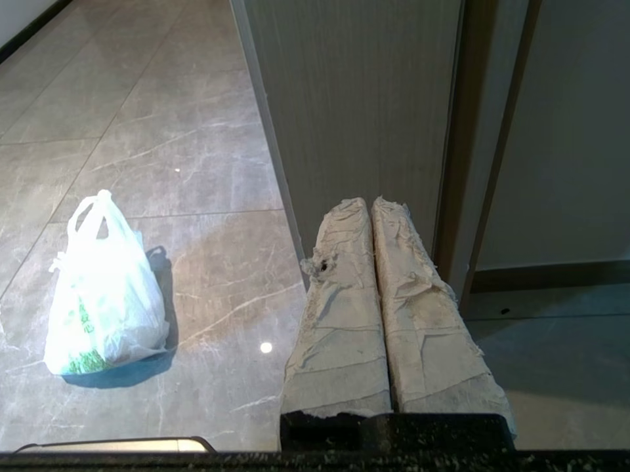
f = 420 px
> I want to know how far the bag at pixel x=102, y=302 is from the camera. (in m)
0.789 metres
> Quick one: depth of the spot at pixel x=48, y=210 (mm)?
1264 millimetres
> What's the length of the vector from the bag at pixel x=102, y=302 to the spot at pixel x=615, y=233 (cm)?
98.4 centimetres
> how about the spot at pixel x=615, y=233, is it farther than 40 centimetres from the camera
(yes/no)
Yes
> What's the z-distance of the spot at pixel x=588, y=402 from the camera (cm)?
75.9 centimetres
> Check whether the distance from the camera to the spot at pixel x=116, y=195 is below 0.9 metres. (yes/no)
No
